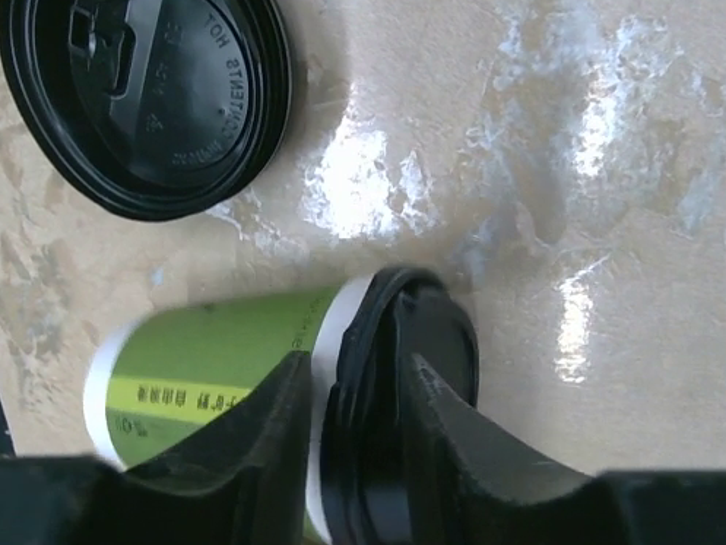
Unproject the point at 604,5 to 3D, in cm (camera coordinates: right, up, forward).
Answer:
(7.2, 7.9, 17.2)

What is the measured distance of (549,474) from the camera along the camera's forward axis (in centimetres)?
7.2

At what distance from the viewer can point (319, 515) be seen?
0.141 metres

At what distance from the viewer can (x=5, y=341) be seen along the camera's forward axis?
11.01 inches

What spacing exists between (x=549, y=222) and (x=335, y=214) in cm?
7.6

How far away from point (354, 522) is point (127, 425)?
86 millimetres

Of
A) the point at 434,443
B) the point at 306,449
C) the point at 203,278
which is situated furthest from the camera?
the point at 203,278

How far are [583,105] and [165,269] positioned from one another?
0.562 ft

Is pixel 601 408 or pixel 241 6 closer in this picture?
pixel 241 6

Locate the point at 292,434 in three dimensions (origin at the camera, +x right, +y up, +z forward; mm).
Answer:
(-12, -28, 98)

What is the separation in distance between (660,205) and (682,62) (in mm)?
43

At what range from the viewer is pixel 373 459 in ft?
0.466

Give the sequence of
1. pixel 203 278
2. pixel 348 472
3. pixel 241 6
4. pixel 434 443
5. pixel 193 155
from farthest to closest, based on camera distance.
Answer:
pixel 203 278 → pixel 193 155 → pixel 241 6 → pixel 348 472 → pixel 434 443

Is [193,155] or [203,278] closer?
[193,155]

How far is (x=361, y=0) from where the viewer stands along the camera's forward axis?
0.625 ft

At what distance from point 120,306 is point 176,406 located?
10.2 centimetres

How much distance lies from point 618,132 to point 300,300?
112 mm

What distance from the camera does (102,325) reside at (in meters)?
0.260

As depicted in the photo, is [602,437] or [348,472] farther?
[602,437]

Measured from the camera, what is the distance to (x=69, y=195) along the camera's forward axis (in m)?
0.244

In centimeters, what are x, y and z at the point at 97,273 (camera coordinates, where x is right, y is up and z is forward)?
(-11.7, -0.1, 25.2)

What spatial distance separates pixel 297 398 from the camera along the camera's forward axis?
110 millimetres

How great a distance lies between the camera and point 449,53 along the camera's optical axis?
0.616 ft
